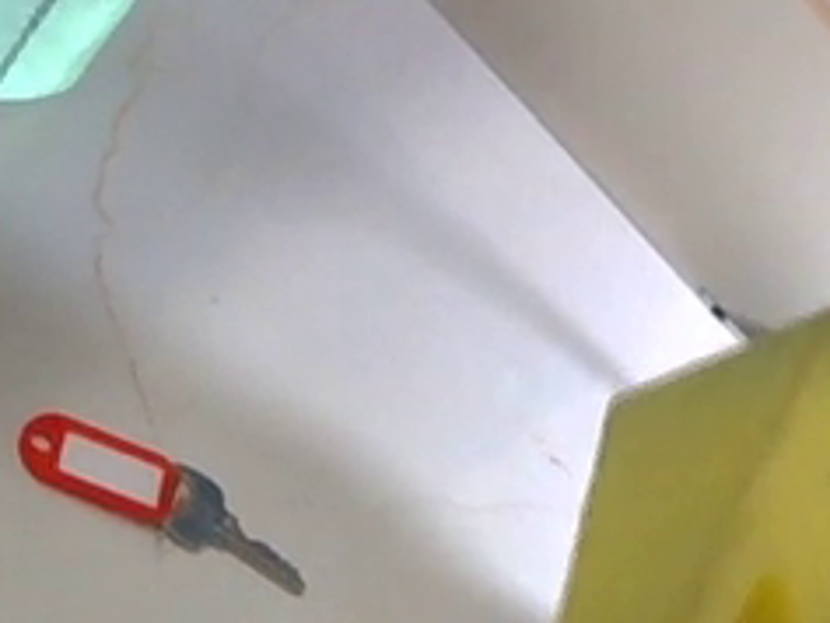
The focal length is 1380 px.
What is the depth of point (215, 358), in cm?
43.6
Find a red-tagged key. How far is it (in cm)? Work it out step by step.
Position in the image: (99, 467)
Opposite edges: (21, 436), (173, 497)
Size in the image = sqrt((173 - 21)^2 + (497 - 436)^2) = 164 px
Real size: about 4.5 cm
Depth = focal length * real size / size in the image = 1380 * 4.5 / 164 = 37.9 cm
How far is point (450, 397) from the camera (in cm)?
50.2
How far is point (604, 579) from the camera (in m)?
0.11
